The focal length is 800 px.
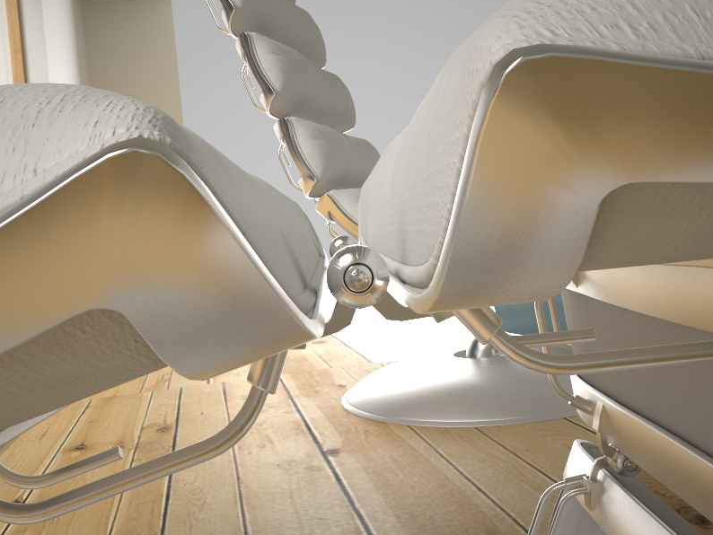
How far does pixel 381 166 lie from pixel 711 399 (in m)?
0.21

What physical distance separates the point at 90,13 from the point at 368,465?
6297 millimetres

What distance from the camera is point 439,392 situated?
1.34 metres

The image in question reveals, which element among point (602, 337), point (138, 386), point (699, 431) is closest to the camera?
point (699, 431)

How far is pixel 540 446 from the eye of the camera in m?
1.13

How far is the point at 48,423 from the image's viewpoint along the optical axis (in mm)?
1579

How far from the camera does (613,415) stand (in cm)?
52

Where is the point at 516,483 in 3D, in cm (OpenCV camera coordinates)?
(19, 26, 99)

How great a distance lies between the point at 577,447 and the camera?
2.03ft

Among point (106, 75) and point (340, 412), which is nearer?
point (340, 412)

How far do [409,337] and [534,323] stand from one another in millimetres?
360

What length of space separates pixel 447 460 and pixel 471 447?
62 mm

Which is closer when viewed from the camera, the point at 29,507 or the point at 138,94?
the point at 29,507

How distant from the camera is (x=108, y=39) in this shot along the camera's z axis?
6.52 metres

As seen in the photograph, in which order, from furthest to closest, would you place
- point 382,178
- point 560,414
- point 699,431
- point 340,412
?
1. point 340,412
2. point 560,414
3. point 699,431
4. point 382,178

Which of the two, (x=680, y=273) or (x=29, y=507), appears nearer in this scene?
(x=29, y=507)

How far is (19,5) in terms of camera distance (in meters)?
4.41

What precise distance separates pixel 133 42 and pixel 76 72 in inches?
37.7

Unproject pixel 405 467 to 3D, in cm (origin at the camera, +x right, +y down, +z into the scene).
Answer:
(7, 27, 109)

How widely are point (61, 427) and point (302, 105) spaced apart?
0.77 meters

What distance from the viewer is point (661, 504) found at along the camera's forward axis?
1.75 feet

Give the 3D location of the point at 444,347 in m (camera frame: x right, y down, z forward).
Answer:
(0.22, 0.20, 2.02)

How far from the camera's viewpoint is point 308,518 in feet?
3.07
